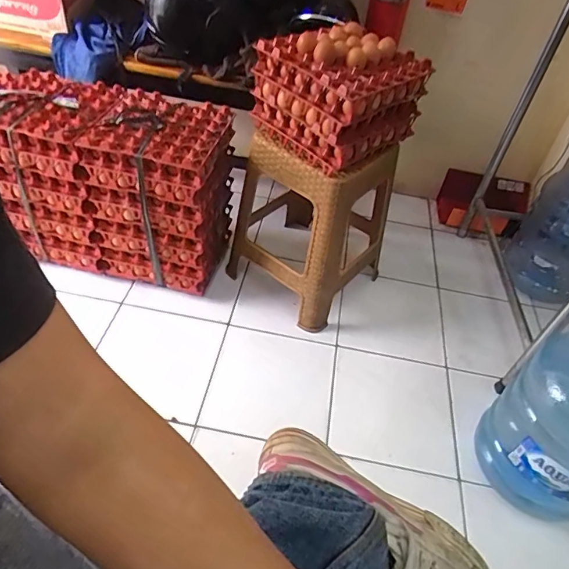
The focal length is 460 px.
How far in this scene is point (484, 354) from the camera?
1.28m

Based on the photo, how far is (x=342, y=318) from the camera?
1331mm

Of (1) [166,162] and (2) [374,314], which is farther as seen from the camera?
(2) [374,314]

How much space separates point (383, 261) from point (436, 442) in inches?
24.12

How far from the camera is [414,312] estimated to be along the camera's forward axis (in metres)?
1.39

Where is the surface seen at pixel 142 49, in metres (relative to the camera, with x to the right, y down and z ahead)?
(-0.420, -0.696, 1.332)

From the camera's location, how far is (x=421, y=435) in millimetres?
1122

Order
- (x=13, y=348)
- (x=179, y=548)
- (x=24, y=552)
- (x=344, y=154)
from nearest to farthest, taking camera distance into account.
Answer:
1. (x=13, y=348)
2. (x=179, y=548)
3. (x=24, y=552)
4. (x=344, y=154)

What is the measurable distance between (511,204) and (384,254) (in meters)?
0.55

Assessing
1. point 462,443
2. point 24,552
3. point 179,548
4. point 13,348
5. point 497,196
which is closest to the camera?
point 13,348

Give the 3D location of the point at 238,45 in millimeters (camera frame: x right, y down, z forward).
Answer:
(-135, -698, 1307)

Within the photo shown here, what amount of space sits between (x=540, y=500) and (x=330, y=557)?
78.2cm

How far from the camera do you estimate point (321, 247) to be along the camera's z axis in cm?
111.9

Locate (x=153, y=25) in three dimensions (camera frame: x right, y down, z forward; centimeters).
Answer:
(-38.0, -75.5, 130.6)

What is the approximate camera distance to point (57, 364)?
0.24 metres

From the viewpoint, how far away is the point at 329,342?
1.29 m

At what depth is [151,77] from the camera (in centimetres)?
138.4

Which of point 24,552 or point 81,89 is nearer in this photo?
point 24,552

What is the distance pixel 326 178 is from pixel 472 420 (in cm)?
69.2

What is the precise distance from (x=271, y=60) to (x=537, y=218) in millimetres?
940

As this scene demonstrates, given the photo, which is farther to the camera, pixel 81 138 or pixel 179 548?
pixel 81 138

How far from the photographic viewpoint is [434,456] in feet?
3.55

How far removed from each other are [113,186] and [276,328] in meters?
0.57
